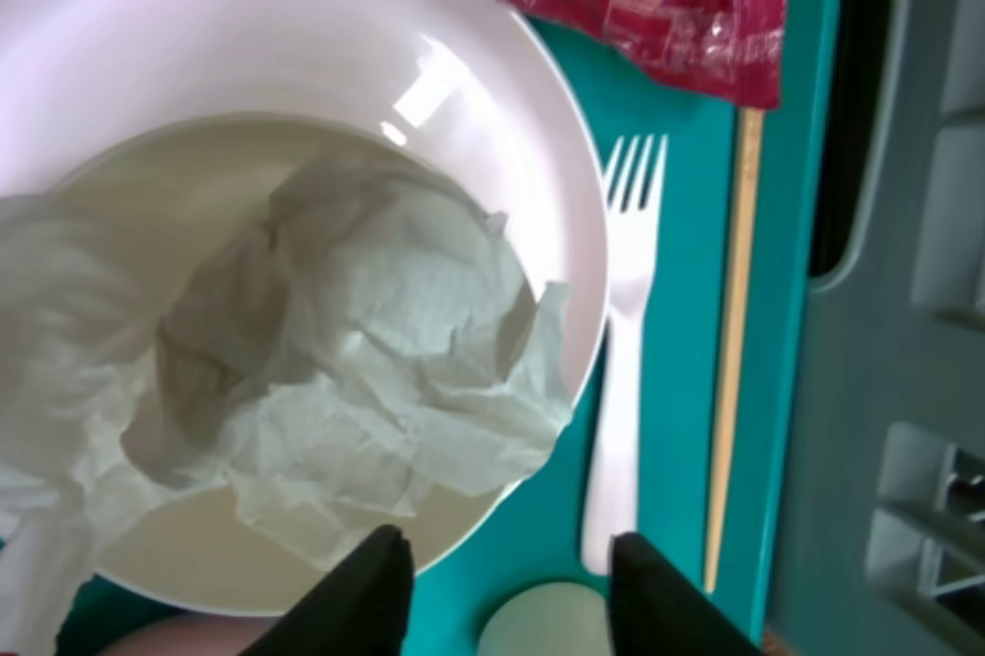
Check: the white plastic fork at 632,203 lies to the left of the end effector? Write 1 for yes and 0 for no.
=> 0
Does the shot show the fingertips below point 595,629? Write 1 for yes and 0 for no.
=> 0
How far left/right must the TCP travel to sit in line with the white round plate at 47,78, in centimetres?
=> left 10.7 cm
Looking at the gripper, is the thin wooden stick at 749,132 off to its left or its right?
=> right
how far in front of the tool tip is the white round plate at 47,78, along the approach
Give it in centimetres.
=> about 8.2 cm
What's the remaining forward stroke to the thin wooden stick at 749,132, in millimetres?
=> about 132 mm
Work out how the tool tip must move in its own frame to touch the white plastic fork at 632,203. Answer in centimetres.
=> right 3.8 cm, up 2.7 cm, forward 11.8 cm
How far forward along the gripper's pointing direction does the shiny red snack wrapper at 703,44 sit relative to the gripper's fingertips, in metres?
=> about 0.109 m
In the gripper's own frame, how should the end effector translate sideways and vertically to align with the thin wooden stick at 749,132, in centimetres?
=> right 7.6 cm, up 4.7 cm
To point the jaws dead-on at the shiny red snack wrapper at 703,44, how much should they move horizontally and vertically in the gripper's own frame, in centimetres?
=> right 5.2 cm, up 7.2 cm
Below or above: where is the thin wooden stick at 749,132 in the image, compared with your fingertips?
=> above
